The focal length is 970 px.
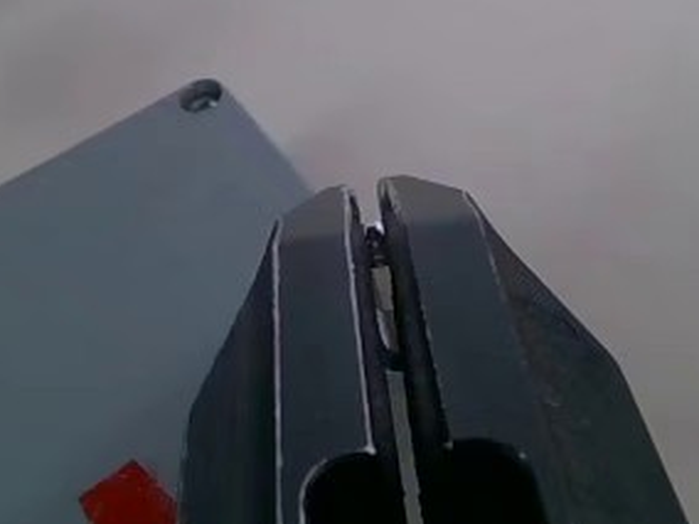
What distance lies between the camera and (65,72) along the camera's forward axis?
0.248 m

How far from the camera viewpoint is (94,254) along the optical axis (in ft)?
0.444

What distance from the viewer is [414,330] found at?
0.075 meters

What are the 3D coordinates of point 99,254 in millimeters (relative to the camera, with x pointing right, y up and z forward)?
(-36, 1, 135)

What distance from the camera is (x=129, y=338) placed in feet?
0.416

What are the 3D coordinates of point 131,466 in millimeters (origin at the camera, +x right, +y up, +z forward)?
(-26, -24, 116)

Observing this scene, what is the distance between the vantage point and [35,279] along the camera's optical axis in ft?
0.434

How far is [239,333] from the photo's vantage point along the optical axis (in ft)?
0.261

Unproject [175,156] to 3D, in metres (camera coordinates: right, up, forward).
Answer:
(-0.027, 0.016, 0.147)

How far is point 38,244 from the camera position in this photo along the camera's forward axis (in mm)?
137

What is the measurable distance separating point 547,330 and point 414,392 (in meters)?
0.011

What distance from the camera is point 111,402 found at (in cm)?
12.1

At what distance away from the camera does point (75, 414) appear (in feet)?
0.392

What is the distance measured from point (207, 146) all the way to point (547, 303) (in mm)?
83
